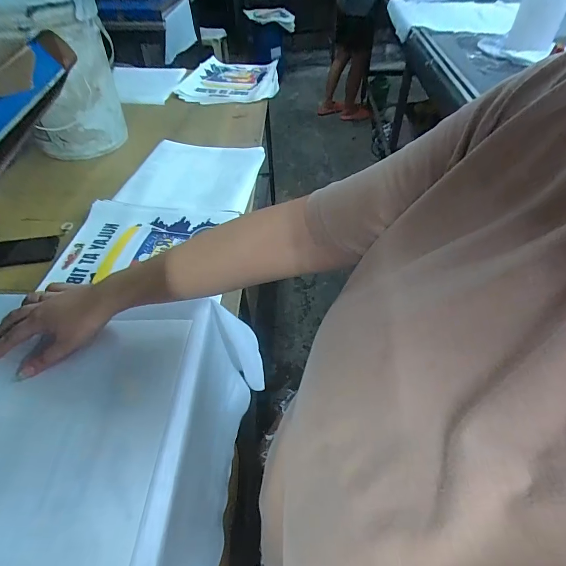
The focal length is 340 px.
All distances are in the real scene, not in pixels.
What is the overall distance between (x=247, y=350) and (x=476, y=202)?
1.470 feet

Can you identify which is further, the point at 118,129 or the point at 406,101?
the point at 406,101

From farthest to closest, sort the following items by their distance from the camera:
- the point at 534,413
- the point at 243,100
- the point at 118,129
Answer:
the point at 243,100 → the point at 118,129 → the point at 534,413

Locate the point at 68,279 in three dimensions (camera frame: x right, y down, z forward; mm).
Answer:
(-430, -6, 689)

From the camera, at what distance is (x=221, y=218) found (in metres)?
0.817

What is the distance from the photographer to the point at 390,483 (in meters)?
0.177

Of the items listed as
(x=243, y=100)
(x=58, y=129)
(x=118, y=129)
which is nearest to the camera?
(x=58, y=129)

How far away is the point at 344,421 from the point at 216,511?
1.190ft

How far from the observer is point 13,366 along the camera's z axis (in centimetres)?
40.1

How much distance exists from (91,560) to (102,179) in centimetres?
97.7

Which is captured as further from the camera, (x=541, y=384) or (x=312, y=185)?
(x=312, y=185)

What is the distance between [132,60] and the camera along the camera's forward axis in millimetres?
1932

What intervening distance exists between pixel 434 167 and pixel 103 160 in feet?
3.501

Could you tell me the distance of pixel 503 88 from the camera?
0.201 meters

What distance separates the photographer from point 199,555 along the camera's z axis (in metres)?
0.438

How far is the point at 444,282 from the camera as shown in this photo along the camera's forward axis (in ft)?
0.679

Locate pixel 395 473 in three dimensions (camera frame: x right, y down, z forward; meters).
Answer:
(0.059, 0.099, 0.179)

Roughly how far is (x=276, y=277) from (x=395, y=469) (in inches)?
9.38

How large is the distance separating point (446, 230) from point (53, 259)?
807 mm

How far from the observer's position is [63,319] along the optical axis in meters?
0.383

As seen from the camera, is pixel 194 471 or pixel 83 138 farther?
pixel 83 138

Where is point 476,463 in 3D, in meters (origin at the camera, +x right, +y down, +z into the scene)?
(0.083, 0.078, 0.149)

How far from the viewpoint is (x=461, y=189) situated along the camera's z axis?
0.684 feet
